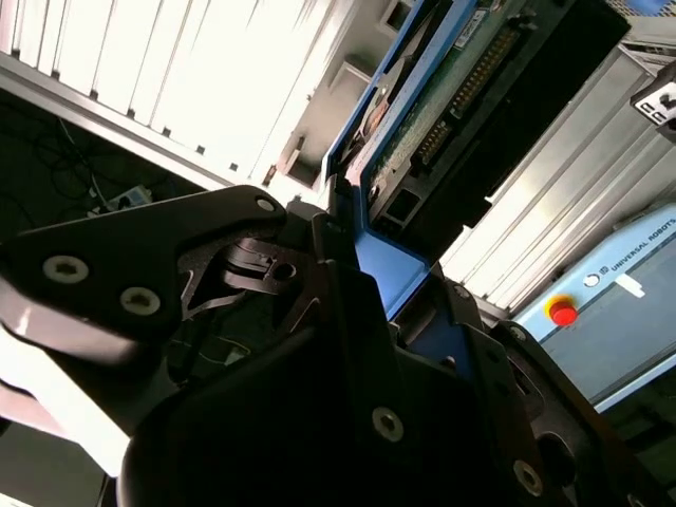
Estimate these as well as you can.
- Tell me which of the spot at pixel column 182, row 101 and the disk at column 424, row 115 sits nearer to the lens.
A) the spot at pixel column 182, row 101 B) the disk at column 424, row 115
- B)
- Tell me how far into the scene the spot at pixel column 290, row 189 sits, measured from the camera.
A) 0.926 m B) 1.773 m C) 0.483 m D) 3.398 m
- C)
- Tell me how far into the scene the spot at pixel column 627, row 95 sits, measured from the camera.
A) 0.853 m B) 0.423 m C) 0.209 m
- B)
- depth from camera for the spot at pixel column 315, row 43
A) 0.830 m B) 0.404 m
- B)
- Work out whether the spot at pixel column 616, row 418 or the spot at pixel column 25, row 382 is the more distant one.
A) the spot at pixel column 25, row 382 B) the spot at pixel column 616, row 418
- B)
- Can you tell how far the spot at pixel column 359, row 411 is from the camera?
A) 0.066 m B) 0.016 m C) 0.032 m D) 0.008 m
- A)
